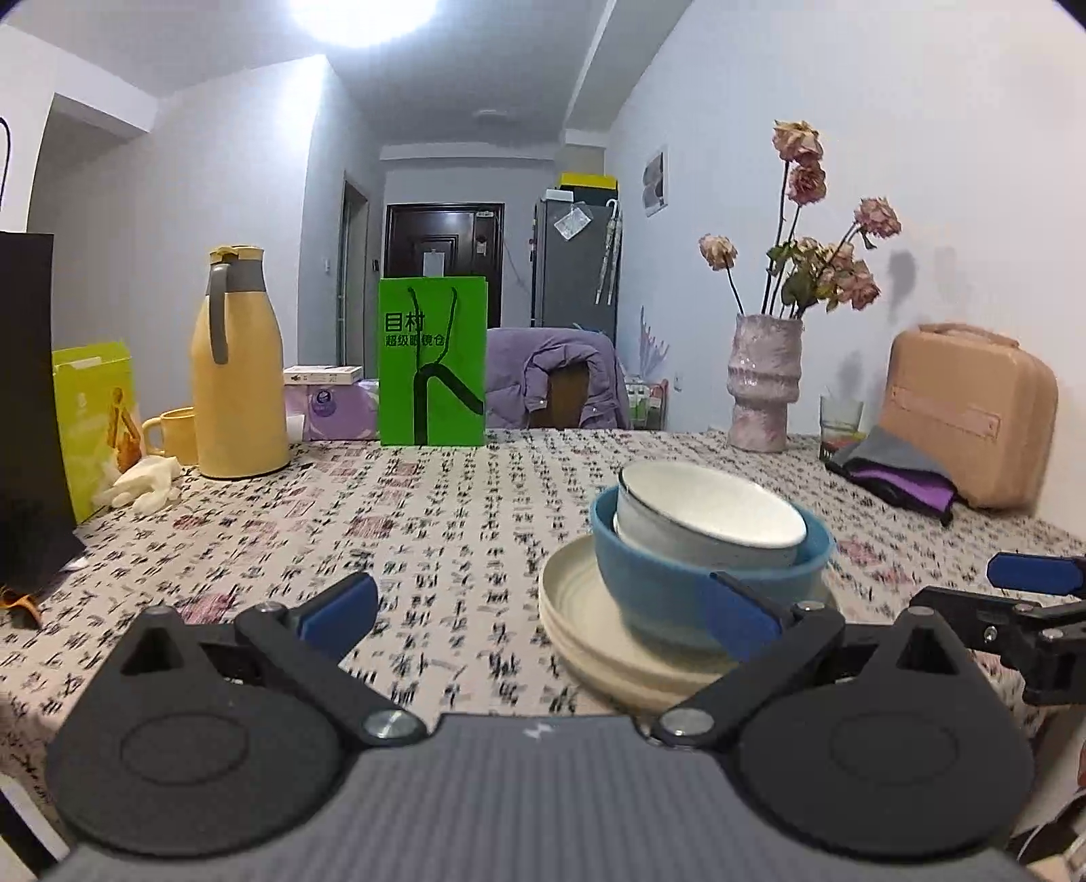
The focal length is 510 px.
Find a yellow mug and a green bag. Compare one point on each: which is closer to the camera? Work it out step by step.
Yellow mug: pixel (175, 424), depth: about 64.5 cm
Green bag: pixel (432, 323), depth: about 78.9 cm
Depths: 64.5 < 78.9
Closer: yellow mug
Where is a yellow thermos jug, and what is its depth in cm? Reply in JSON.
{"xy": [235, 350], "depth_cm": 57.3}
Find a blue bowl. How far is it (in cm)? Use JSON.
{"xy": [662, 598], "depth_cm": 24.7}
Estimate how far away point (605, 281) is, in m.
3.349
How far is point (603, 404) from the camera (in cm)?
149.0
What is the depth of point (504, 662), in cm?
30.2
